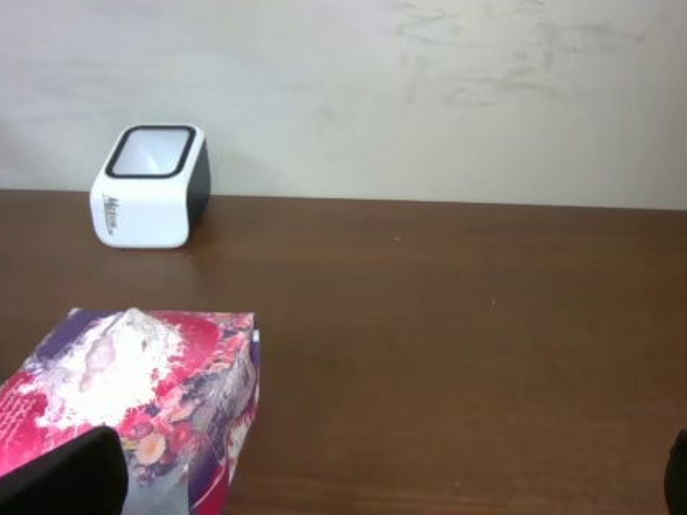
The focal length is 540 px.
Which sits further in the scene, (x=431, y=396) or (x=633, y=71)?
(x=633, y=71)

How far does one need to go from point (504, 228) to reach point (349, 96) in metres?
0.219

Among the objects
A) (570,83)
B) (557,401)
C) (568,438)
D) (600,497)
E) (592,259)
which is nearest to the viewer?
(600,497)

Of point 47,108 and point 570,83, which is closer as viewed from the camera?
point 570,83

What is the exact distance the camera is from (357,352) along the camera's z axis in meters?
0.388

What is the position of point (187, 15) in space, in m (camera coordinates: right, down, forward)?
(-0.158, -0.248, 0.563)

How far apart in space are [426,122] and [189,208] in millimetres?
266

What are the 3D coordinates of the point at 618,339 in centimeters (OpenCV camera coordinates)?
(21.0, 6.2, 39.1)

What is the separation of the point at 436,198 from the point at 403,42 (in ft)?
0.586

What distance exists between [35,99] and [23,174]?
9.8 centimetres

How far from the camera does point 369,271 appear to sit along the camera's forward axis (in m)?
0.491

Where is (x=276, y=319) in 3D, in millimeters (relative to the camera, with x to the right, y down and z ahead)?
(-52, 49, 429)

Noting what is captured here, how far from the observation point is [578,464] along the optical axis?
11.53 inches

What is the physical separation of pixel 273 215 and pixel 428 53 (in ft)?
0.783

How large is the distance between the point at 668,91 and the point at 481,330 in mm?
352

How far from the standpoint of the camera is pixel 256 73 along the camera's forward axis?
583mm

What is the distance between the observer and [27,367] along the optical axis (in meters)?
0.294

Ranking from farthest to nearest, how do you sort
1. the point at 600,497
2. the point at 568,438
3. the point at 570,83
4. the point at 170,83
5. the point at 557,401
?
the point at 170,83 > the point at 570,83 > the point at 557,401 > the point at 568,438 > the point at 600,497

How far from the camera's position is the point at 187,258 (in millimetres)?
519

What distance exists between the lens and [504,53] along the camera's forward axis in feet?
1.765

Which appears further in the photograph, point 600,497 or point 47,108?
point 47,108

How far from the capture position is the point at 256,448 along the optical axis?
0.315 m

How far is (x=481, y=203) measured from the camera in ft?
2.041
